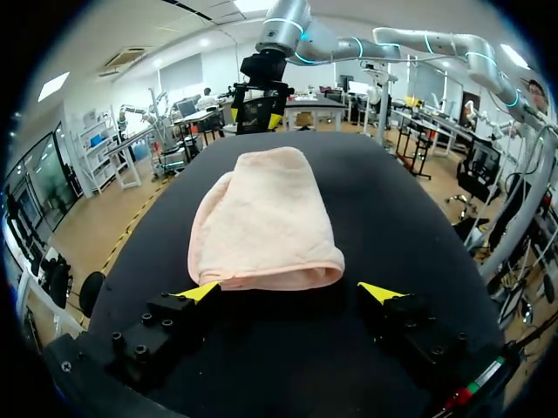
Which one's nearer, the surface at (207, 82) or the towel near (263, 220)? Use a full sentence.

Checking the surface at (207, 82) against the towel near (263, 220), the one with less depth is the towel near (263, 220).

What's the as-the-crow-flies distance from the towel near (263, 220) to the surface at (252, 185)? Roughly is fine. Use a full sentence.

The distance of the towel near (263, 220) from the surface at (252, 185) is about 109 mm.

what's the real distance the surface at (337, 67) to the surface at (207, 82)
Roughly is fine. Use a full sentence.

The segment joining the surface at (337, 67) and the surface at (207, 82) has a length of 3107 mm.

